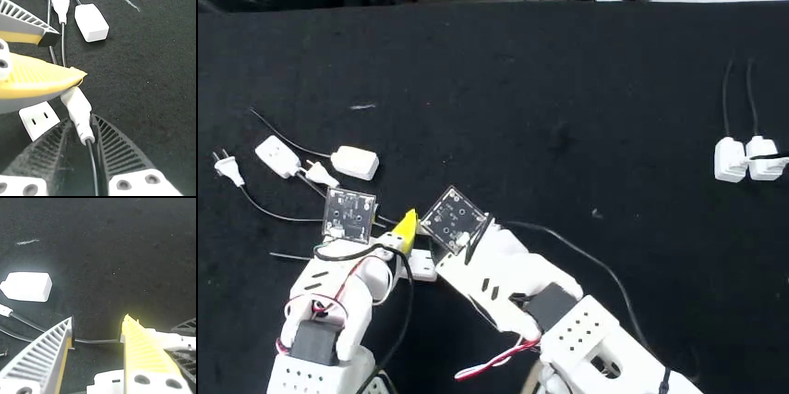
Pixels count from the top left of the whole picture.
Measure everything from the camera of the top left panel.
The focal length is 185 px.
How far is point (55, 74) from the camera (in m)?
0.11
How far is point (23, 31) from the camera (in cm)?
12.6
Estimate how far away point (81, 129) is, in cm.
11.4
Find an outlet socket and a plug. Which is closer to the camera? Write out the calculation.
Outlet socket: at (38, 120), depth ≈ 17.4 cm
Plug: at (77, 112), depth ≈ 12.1 cm
Depths: 12.1 < 17.4
Answer: plug
